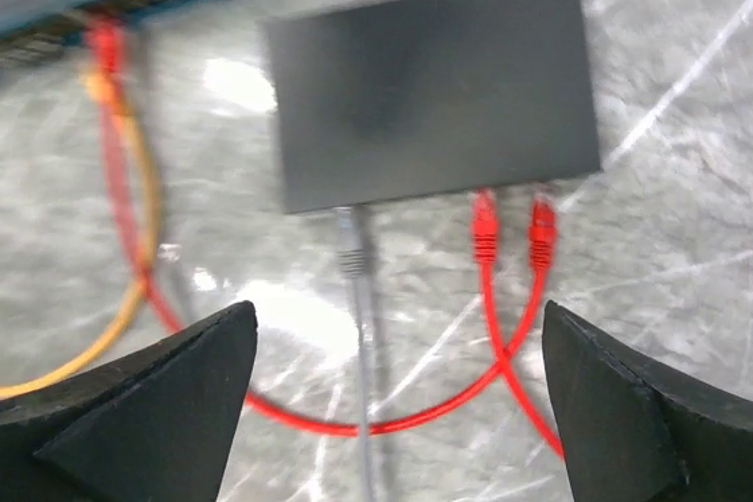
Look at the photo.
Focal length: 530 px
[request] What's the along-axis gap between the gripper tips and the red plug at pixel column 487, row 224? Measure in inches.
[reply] Around 3.8 in
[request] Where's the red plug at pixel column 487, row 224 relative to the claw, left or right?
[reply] Right
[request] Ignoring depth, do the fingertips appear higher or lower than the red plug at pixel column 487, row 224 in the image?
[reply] Lower
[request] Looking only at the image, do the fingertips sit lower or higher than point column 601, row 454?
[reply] Higher
